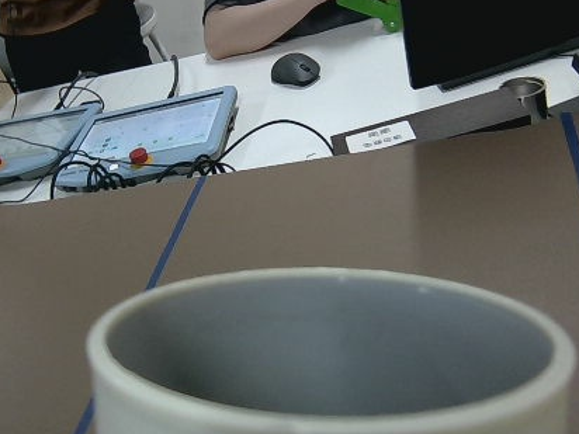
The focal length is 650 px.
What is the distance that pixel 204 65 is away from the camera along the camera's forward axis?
1.418 metres

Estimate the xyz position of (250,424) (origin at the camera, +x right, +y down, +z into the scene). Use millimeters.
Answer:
(-4, 22, 70)

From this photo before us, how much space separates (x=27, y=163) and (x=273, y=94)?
0.461 meters

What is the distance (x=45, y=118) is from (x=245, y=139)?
469mm

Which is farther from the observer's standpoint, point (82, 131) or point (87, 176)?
point (82, 131)

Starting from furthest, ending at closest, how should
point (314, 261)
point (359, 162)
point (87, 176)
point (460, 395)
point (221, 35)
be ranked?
point (221, 35)
point (87, 176)
point (359, 162)
point (314, 261)
point (460, 395)

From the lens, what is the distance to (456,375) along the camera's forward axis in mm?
108

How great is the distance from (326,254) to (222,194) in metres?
0.183

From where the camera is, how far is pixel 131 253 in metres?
0.685

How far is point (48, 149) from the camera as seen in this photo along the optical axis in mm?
1156

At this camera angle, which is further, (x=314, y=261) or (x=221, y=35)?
(x=221, y=35)

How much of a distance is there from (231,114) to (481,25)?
1.686 feet

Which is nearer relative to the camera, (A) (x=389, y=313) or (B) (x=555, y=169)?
(A) (x=389, y=313)

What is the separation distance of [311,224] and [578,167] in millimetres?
255

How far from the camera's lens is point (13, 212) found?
0.831m

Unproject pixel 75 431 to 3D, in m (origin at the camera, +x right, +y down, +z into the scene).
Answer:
(-0.168, 0.169, 0.507)

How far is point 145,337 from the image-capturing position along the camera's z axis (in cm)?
10.3

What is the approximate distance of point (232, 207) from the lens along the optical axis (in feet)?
2.326

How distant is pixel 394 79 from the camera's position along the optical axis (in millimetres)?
1124

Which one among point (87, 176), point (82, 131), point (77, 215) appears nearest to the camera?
point (77, 215)

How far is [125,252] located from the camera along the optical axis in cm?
68.8

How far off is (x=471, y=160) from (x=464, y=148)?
0.090 ft

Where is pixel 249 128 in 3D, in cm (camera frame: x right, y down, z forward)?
(-6.9, -15.3, 111.5)
